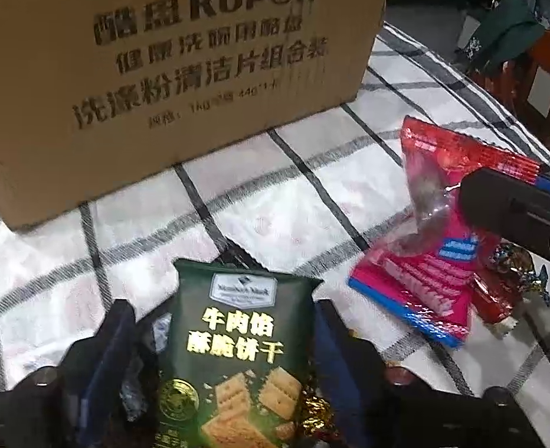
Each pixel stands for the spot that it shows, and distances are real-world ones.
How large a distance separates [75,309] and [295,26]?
0.165m

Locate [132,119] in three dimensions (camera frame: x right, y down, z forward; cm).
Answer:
(-6.1, -4.6, 14.5)

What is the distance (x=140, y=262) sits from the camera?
0.504 feet

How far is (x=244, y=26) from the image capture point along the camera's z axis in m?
0.140

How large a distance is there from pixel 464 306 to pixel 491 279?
1.40 inches

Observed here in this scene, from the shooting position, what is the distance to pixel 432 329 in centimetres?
13.3

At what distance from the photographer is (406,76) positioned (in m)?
0.276

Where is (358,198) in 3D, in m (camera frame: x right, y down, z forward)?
(0.045, -0.013, 0.190)

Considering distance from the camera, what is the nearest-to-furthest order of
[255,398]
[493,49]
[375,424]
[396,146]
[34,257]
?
[375,424] → [255,398] → [34,257] → [396,146] → [493,49]

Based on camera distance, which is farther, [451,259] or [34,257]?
[34,257]

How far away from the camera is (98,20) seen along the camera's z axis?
0.327 ft

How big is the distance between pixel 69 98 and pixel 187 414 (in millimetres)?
121

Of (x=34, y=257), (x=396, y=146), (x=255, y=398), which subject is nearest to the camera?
(x=255, y=398)

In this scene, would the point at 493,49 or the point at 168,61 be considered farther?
the point at 493,49

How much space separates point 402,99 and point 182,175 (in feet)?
0.578

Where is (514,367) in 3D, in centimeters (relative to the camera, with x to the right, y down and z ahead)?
(12.2, 7.0, 14.1)

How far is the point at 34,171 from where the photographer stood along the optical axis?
0.130 m

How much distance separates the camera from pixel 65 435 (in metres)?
0.058

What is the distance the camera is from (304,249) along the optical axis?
0.169 metres

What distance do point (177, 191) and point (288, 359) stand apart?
107mm

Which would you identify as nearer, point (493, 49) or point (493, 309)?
point (493, 309)

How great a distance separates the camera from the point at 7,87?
0.312ft

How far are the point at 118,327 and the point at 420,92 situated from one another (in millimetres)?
272
